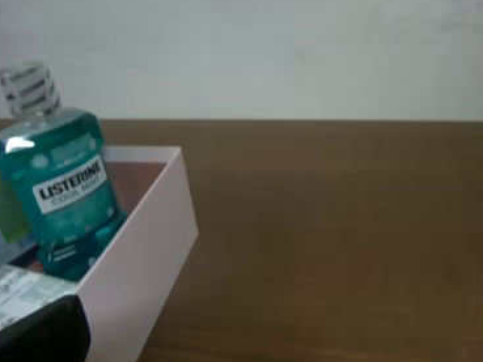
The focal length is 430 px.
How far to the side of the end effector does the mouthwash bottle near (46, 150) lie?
Left: 17.7 centimetres

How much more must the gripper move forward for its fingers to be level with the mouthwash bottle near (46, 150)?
20.7 centimetres

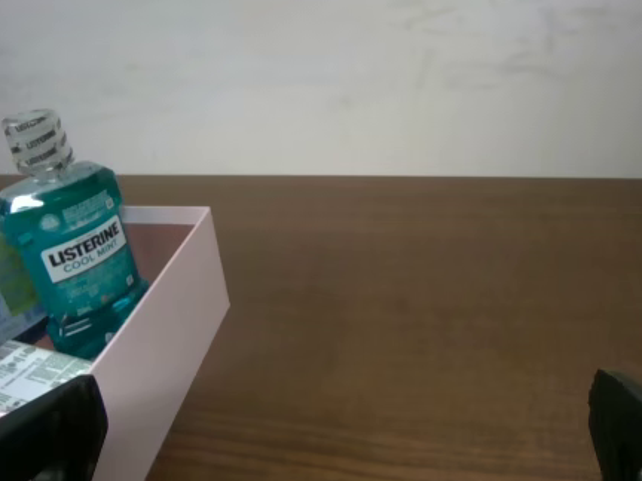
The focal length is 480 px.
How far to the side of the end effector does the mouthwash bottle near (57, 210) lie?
Left: 17.7 centimetres

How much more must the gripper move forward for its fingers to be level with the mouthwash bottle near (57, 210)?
20.7 centimetres

